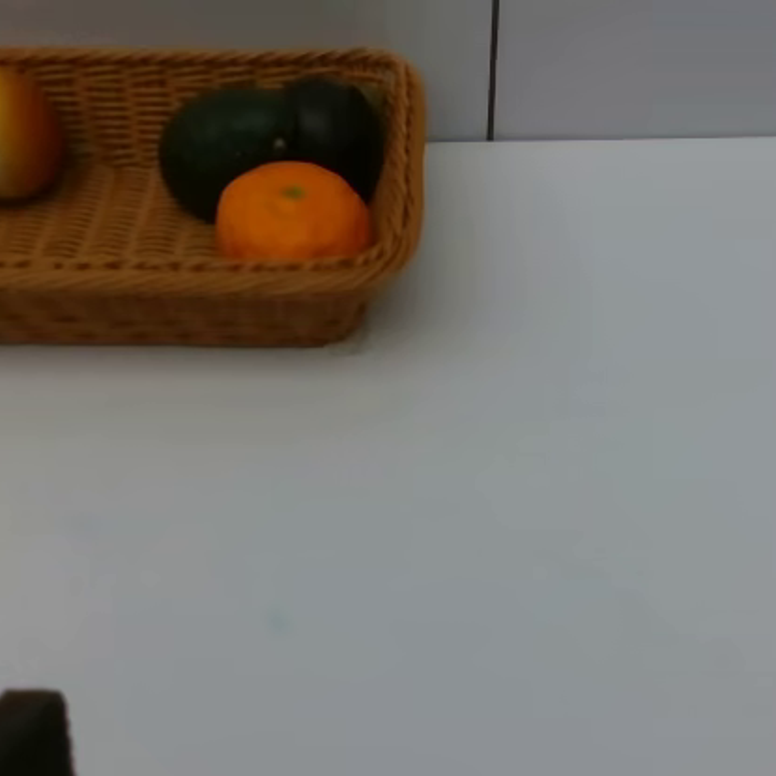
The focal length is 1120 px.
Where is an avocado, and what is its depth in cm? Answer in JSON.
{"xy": [230, 154], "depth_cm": 56.1}
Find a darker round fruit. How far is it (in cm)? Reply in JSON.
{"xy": [335, 116], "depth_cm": 56.3}
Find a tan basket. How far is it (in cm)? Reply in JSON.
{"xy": [98, 301], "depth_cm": 52.0}
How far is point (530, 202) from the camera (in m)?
0.64
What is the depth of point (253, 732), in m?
0.41
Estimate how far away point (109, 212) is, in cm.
62.7
